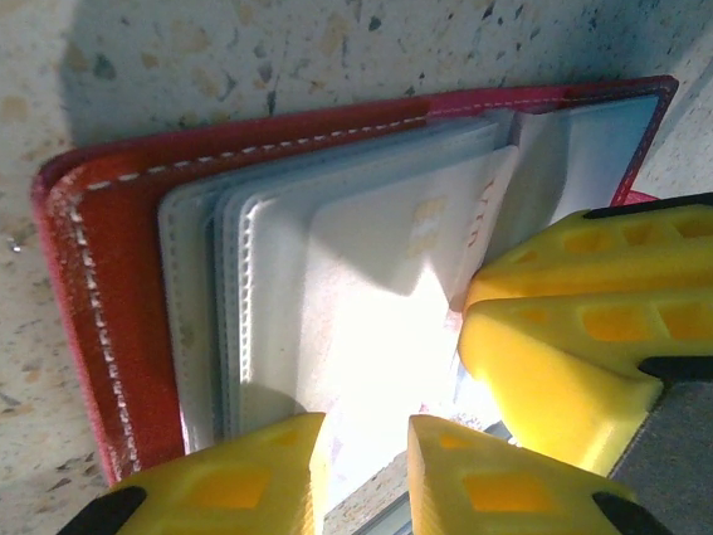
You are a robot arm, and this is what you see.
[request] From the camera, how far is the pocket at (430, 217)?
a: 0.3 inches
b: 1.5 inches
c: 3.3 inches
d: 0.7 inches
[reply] c: 3.3 inches
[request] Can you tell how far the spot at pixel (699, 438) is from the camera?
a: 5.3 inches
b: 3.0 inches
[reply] b: 3.0 inches
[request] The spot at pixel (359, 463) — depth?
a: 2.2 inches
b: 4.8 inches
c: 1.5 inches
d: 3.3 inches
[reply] b: 4.8 inches
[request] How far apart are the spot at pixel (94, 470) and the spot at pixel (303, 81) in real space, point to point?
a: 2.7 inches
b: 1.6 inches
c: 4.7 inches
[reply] a: 2.7 inches
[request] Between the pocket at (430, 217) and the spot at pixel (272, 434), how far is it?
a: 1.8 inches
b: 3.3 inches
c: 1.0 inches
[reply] a: 1.8 inches
